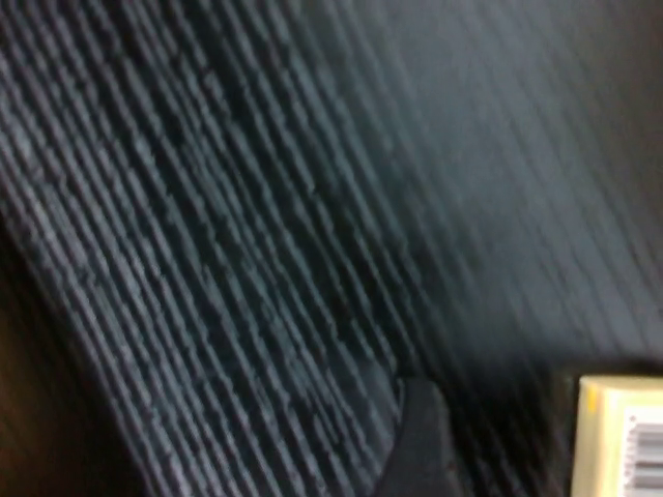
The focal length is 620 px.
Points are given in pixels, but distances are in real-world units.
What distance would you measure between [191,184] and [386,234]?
0.126 feet

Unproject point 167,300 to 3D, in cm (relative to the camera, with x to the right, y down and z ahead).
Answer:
(-3.0, 0.9, 12.2)

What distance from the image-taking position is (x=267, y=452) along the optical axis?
0.123m

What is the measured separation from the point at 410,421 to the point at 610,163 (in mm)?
59

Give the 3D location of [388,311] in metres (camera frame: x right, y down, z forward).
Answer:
(0.013, 0.011, 0.117)

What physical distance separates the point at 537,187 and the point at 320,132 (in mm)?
41

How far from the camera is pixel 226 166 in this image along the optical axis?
0.118 m

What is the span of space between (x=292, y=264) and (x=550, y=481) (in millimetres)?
63

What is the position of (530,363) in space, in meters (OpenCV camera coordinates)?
(0.039, 0.020, 0.116)

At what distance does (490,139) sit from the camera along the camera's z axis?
0.372 feet

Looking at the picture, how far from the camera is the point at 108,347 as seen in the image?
0.406 ft

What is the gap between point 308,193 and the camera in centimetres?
11.7

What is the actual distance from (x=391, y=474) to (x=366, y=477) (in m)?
0.041

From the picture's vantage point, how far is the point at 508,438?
0.118 metres

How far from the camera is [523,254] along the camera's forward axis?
114 mm

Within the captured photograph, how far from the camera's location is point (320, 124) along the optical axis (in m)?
0.116

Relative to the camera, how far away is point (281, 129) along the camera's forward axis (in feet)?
0.382

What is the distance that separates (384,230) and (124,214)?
0.164ft
